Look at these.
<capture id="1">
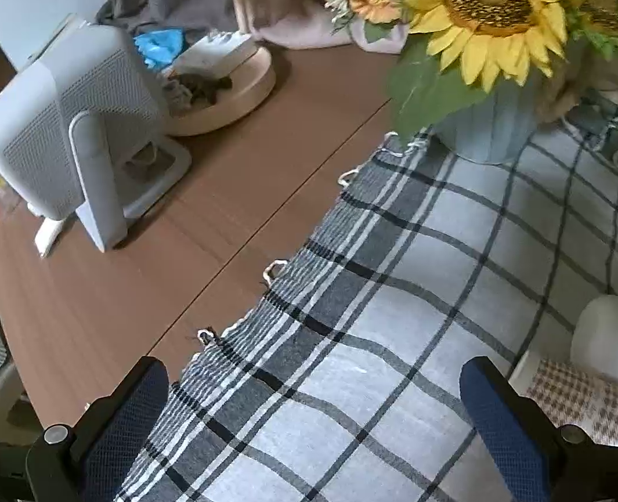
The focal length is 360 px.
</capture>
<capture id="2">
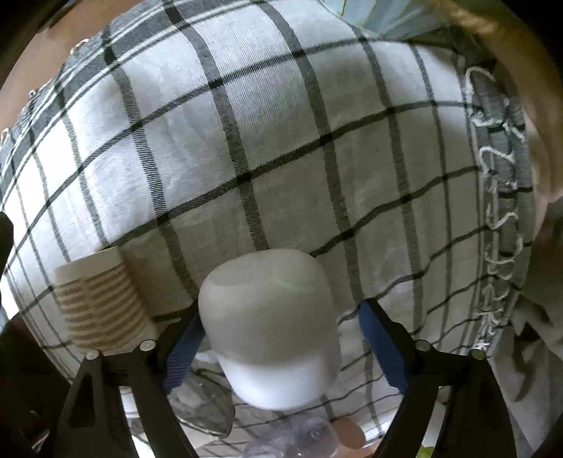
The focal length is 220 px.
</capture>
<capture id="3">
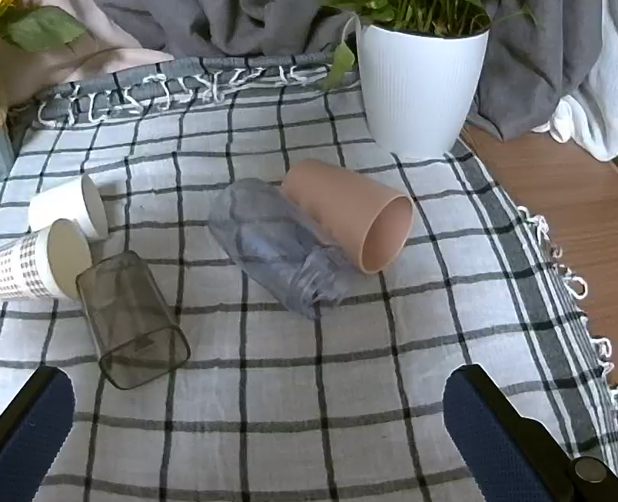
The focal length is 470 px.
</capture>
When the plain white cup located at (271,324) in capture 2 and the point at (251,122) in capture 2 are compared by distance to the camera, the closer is the plain white cup located at (271,324) in capture 2.
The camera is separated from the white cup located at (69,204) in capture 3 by 39 cm.
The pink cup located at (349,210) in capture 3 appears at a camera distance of 37 cm.
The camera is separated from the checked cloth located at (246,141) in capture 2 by 11 cm.
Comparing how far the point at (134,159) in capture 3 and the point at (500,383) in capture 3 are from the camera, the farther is the point at (134,159) in capture 3.
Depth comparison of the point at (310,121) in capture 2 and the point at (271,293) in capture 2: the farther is the point at (310,121) in capture 2.
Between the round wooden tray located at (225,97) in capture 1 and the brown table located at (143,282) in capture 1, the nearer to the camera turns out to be the brown table.
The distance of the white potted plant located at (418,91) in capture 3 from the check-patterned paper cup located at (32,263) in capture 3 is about 39 cm.
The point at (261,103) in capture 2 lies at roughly 10 cm from the camera.
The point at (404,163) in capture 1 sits 32 cm from the camera.
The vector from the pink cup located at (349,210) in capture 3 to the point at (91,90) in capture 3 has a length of 43 cm.
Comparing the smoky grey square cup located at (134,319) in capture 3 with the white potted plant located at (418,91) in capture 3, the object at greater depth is the white potted plant.
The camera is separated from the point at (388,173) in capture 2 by 12 cm.
